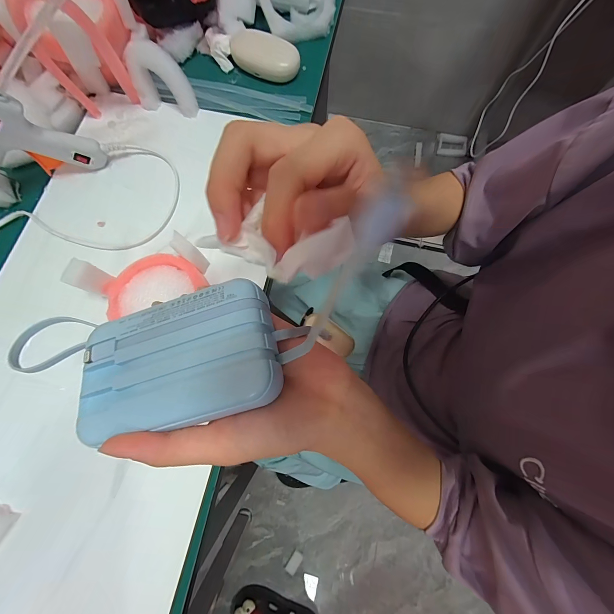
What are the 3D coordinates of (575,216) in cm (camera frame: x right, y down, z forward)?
(20.3, -6.9, 20.9)

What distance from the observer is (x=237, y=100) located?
37.2 cm

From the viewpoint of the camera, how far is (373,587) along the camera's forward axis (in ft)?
2.853

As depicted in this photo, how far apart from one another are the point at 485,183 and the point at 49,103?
0.515 metres

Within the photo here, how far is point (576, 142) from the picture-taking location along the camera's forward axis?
203 millimetres

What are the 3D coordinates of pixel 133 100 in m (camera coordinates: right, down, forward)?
(-0.229, -0.274, 0.366)

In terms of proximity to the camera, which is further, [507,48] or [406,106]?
[406,106]

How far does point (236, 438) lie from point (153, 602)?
31.4 cm

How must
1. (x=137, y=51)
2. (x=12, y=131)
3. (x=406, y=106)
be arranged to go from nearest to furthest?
(x=12, y=131) < (x=137, y=51) < (x=406, y=106)

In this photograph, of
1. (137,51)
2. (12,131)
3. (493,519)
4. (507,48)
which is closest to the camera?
(493,519)

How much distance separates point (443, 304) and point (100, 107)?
55.7 centimetres

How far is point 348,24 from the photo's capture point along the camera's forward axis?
994 millimetres

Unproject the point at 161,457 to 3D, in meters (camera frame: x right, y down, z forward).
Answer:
(-0.063, 0.065, 0.120)

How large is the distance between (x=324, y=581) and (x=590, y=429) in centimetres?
107.0

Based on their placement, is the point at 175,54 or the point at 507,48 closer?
the point at 175,54

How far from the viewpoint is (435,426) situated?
0.344 m

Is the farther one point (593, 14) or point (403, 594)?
point (403, 594)

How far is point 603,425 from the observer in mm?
166

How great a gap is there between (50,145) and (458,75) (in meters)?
1.191

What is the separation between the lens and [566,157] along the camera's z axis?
20.4 cm

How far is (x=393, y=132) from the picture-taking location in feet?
4.162

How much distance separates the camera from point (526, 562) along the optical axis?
0.171 meters

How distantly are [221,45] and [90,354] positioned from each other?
45.1cm
